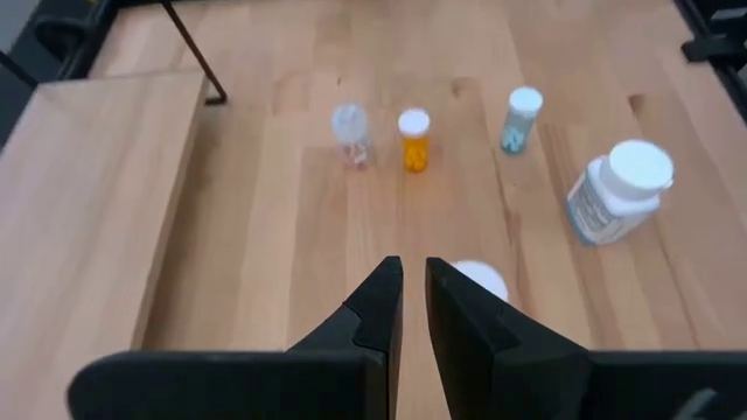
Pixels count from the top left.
Imagine showing someone this image flipped left-to-right; which object would they see farther right, the orange bottle at <413, 118> or the white cap at <636, 170>?
1) the orange bottle
2) the white cap

1) the orange bottle

Packing a shelf left to right in the order shown in the photo, does the orange bottle at <413, 118> go in before or after the white cap at <636, 170>?
1) before
2) after

1) before

